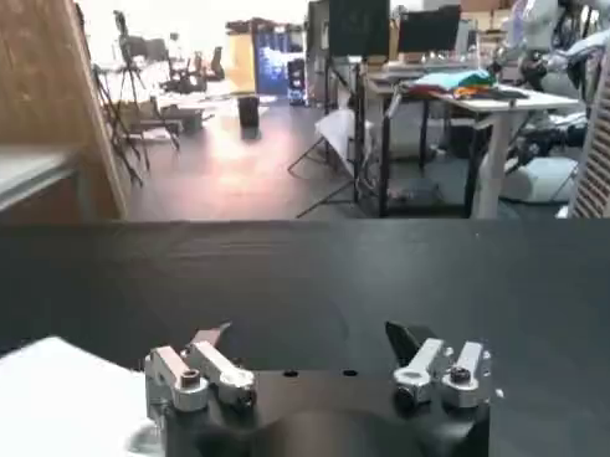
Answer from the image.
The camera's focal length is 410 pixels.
Find the depth of pixel (420,170). Reply in plain English.
Looks like 11.4 feet.
I need to know if pixel (45,332) is closer than 2 feet to the camera.
Yep.
I want the one farther from the camera, pixel (262,277) or pixel (123,162). Reply in plain English.
Pixel (123,162) sits farther back.
farther from camera: pixel (543,168) than pixel (559,71)?
Yep.
What's the distance to pixel (204,147) from the camera position? Reply in plain English.
The depth is 14.8 feet.
Please estimate how far pixel (45,332) lies from pixel (543,168). Reply in plain English.
I'd say 9.8 feet.
